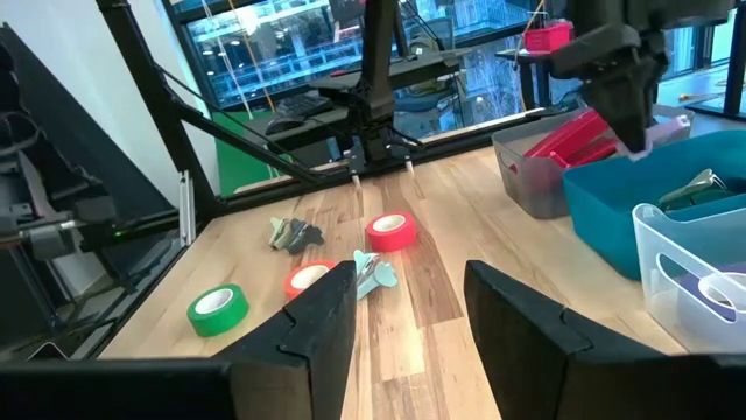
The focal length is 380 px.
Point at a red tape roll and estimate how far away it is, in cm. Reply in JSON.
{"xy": [392, 228], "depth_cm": 49.1}
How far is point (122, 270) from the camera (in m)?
2.984
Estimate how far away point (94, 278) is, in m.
3.006
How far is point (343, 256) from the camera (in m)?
0.495
